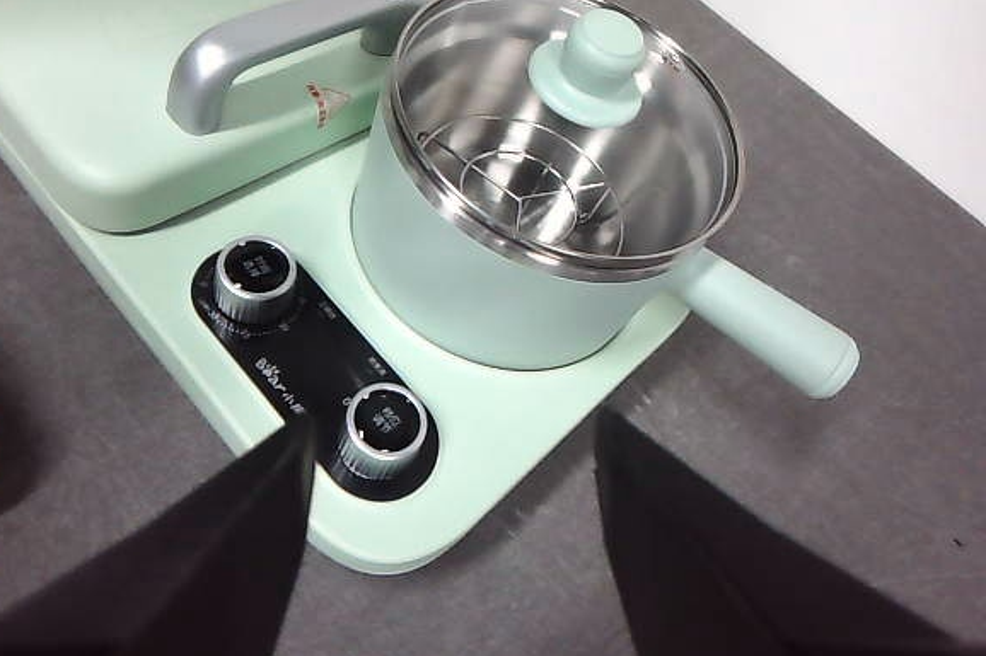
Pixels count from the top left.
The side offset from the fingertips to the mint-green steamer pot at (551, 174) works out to 4.8 centimetres right.
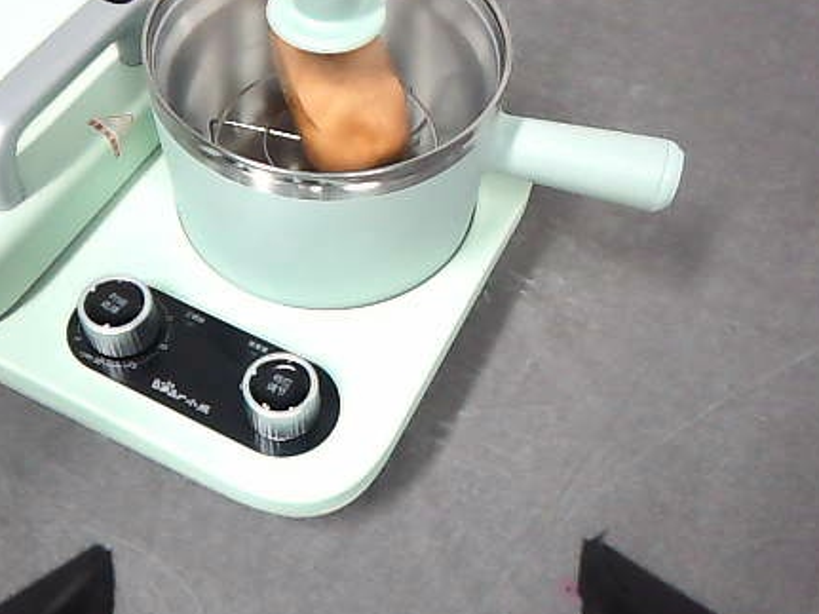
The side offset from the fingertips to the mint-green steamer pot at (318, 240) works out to 1.1 centimetres left.
